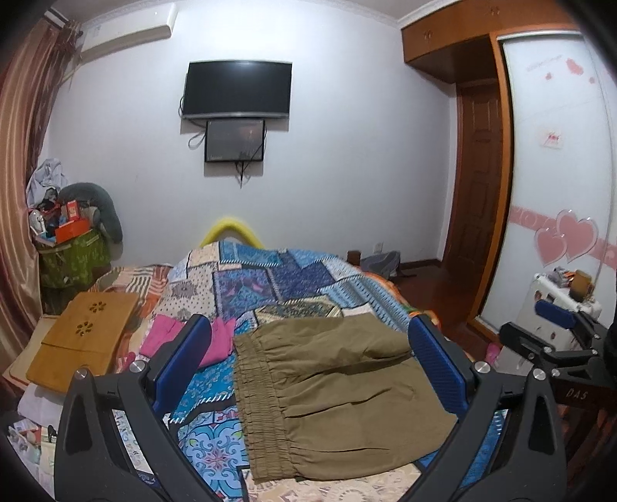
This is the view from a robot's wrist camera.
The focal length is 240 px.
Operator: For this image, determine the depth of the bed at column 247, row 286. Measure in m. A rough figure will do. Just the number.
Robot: 0.8
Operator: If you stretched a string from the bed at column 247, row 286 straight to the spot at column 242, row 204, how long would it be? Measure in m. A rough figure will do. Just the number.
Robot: 1.0
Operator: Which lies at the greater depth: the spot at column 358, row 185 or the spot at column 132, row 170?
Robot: spot at column 358, row 185
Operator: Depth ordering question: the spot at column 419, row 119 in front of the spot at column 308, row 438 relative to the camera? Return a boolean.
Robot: False
